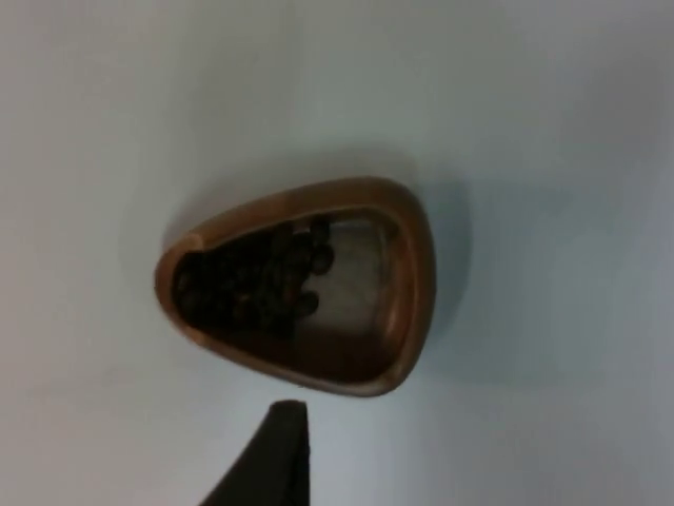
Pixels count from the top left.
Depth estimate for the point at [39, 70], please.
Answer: 22.3 cm.
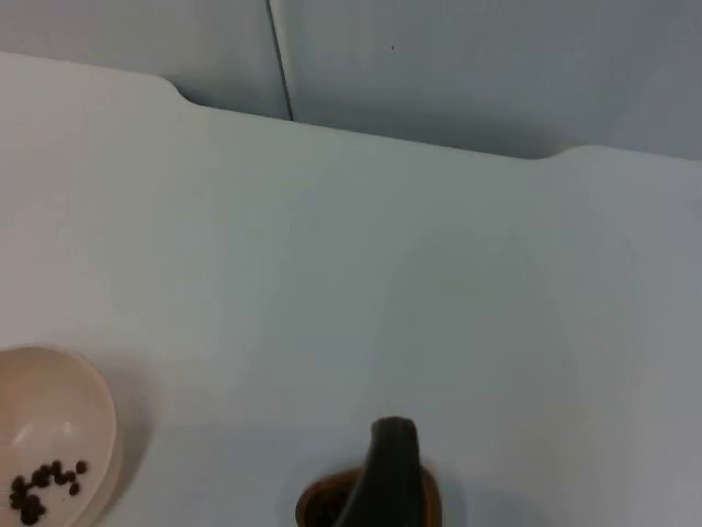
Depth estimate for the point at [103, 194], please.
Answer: 62.9 cm.
